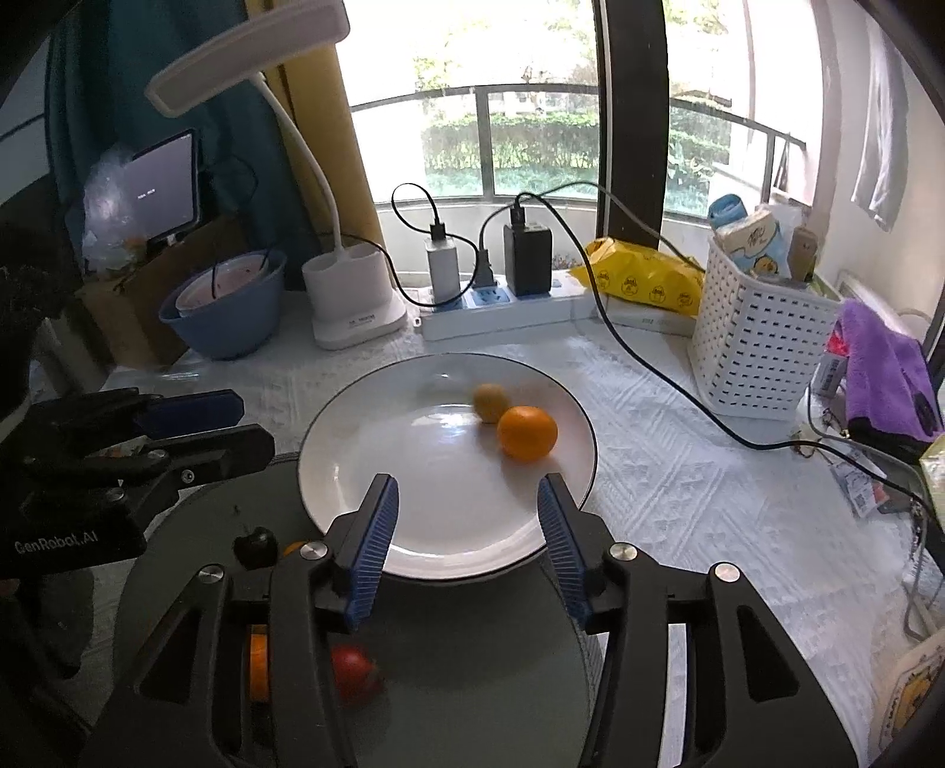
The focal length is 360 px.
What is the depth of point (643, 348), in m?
0.308
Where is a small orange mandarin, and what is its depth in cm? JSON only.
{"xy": [527, 433], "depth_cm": 20.8}
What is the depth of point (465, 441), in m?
0.238
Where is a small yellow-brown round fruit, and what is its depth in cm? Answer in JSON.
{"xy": [492, 402], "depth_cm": 24.2}
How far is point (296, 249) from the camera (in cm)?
40.8
